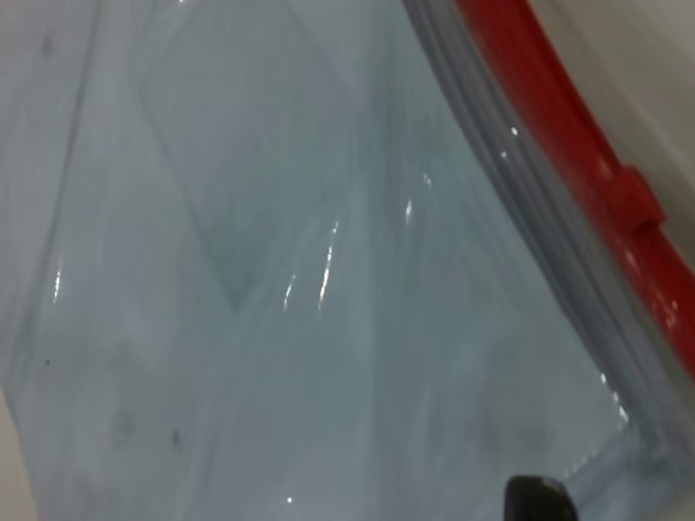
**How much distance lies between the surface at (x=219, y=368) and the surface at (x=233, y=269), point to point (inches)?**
1.1

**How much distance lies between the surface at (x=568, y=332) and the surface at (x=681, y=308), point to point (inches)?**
1.4

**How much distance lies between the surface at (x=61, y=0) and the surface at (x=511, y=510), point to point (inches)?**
11.1

